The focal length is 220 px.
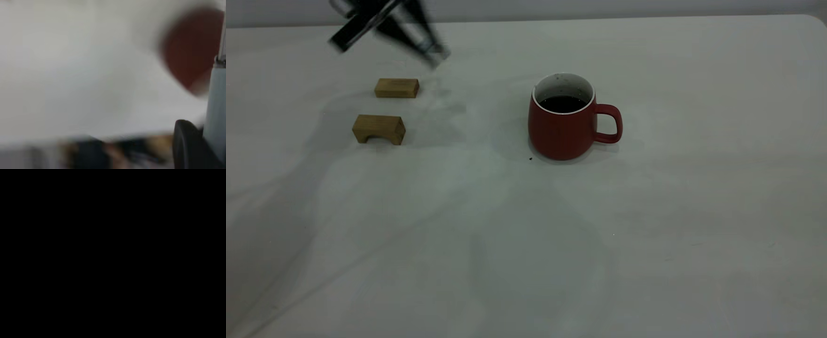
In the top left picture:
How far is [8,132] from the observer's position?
0.33 metres

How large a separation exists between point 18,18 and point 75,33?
0.192ft

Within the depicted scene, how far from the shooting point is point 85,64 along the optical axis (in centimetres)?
28.2

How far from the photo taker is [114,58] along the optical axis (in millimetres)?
298

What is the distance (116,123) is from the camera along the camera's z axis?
1.622 ft

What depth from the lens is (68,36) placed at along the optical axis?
0.23m

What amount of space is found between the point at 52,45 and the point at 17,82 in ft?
0.22

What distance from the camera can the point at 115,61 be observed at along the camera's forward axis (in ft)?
1.00

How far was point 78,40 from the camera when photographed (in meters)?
0.24

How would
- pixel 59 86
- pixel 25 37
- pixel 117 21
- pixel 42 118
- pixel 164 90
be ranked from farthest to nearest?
pixel 164 90, pixel 42 118, pixel 59 86, pixel 117 21, pixel 25 37

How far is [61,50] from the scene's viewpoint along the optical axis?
245mm

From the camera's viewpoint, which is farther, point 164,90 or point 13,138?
point 164,90

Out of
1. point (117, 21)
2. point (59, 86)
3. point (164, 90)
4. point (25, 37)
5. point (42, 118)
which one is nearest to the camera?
point (25, 37)

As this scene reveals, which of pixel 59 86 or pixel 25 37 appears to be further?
pixel 59 86

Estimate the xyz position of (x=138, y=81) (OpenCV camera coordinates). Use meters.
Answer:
(0.040, -0.009, 0.383)

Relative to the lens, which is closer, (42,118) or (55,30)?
(55,30)

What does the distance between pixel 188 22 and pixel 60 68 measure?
6.71 inches

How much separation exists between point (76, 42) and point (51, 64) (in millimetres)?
41

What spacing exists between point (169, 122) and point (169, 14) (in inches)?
17.77

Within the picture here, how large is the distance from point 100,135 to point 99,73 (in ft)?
0.79

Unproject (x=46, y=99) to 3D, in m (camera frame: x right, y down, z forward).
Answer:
(-0.097, 0.017, 0.307)

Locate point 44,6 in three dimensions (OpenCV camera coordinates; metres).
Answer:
(-0.064, -0.072, 0.196)

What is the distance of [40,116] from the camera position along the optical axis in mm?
335
